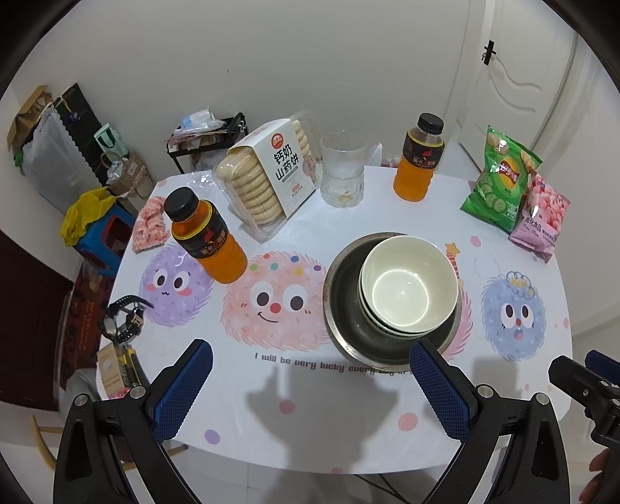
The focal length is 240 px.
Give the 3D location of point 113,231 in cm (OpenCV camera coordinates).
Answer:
(-120.7, -24.9, 106.7)

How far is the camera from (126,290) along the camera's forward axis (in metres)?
0.372

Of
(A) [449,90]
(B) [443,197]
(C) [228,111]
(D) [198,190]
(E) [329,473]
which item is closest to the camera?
(E) [329,473]

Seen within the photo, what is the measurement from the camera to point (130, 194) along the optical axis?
1.017 meters

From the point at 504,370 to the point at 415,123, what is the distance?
3.246ft

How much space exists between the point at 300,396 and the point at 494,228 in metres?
0.472

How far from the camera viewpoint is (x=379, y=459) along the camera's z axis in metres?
0.243

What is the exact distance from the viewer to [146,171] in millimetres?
1087

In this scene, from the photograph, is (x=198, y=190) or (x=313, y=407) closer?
(x=313, y=407)

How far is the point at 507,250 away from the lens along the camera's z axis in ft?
1.164

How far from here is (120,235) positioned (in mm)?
1141

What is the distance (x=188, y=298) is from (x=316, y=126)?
88.5cm

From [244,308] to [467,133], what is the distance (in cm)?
215.3

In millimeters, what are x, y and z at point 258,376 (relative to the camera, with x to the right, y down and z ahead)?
(-74, 144, 305)

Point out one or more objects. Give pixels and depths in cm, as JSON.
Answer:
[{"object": "metal basin", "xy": [341, 306], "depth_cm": 30.2}, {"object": "worktop", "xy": [349, 427], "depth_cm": 26.8}]

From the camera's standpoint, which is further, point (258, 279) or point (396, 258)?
point (258, 279)

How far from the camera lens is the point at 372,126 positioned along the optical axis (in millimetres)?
877

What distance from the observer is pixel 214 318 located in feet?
1.124
